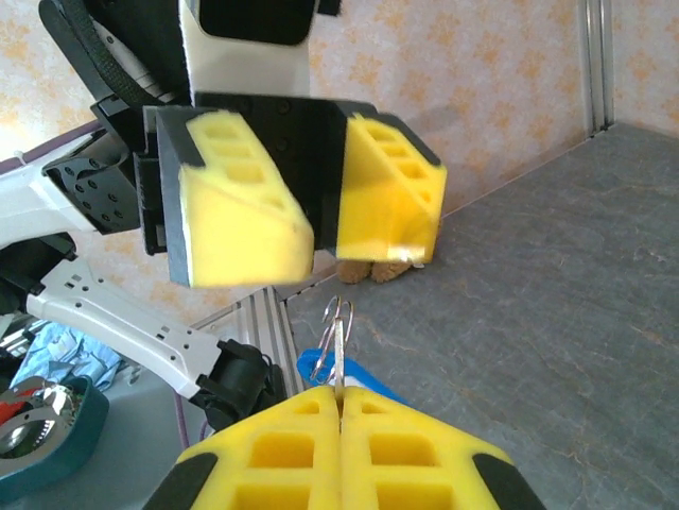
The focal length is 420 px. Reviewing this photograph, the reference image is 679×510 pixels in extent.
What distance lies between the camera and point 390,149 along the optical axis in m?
0.151

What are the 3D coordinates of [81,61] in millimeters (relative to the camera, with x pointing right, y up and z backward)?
(-136, 99, -213)

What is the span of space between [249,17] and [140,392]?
2.443 ft

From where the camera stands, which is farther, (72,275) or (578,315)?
(578,315)

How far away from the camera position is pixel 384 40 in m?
0.654

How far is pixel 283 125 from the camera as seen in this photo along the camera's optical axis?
16.7cm

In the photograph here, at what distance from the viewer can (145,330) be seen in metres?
0.444

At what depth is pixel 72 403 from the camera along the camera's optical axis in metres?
0.704

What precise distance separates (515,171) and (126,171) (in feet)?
2.540

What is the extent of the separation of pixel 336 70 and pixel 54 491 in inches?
30.86

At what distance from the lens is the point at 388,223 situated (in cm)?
14.0

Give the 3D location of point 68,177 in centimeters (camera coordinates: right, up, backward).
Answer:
(-17.5, 4.7, -26.2)

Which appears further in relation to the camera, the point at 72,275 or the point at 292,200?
the point at 72,275

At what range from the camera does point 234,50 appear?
0.152 m

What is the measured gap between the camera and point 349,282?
718 mm

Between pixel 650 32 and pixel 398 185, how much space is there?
2.511 feet

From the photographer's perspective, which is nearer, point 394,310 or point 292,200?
point 292,200

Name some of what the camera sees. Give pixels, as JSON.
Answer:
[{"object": "thin silvery key", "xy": [337, 341]}]
